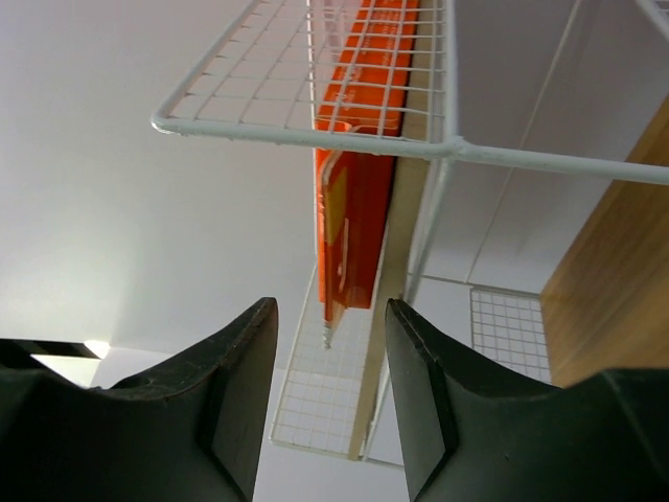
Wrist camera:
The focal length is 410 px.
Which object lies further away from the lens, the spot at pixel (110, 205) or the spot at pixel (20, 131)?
The spot at pixel (110, 205) is the more distant one.
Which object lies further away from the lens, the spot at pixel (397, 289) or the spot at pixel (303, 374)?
The spot at pixel (303, 374) is the more distant one.
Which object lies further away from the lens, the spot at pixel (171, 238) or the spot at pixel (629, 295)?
The spot at pixel (171, 238) is the more distant one.
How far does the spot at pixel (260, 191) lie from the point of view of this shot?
Depth: 409mm.
